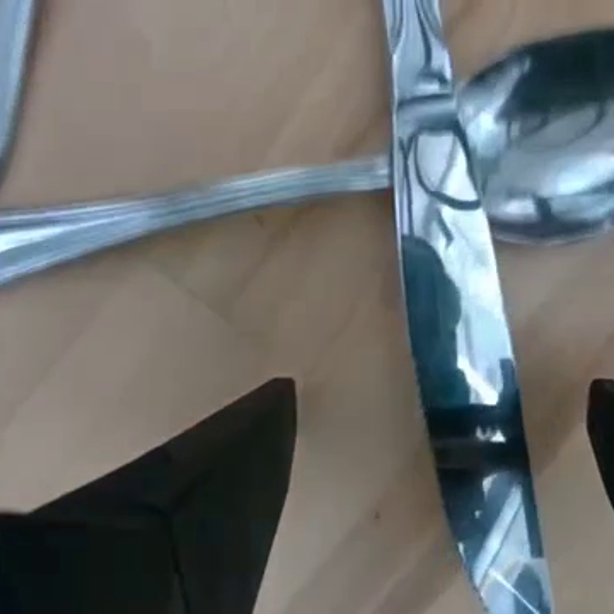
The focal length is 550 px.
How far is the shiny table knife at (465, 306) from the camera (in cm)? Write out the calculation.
Real size ~ 1.7 cm
Edge pixels: (407, 316), (501, 300)
Size in pixels = sqrt((501 - 407)**2 + (316 - 300)**2) = 95 px
Distance = focal length * real size / size in pixels = 550 * 1.7 / 95 = 9.8 cm
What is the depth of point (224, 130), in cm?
10.8
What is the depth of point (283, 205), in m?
0.11
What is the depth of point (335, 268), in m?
0.11
